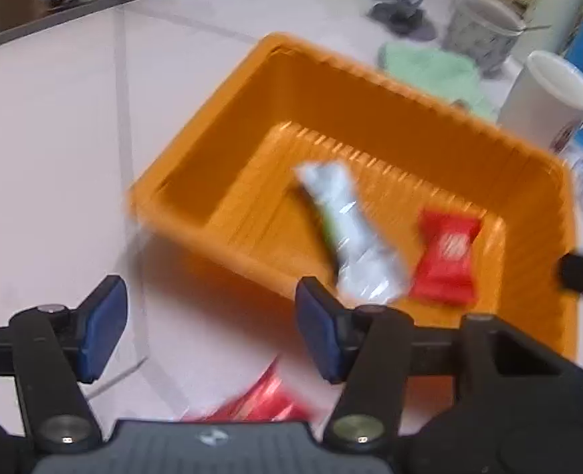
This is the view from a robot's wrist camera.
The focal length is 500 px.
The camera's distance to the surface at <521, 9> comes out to 23.6 inches.
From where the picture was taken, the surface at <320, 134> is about 16.1 inches away.
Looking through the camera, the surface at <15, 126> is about 13.5 inches away.
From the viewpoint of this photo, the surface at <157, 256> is 12.3 inches away.
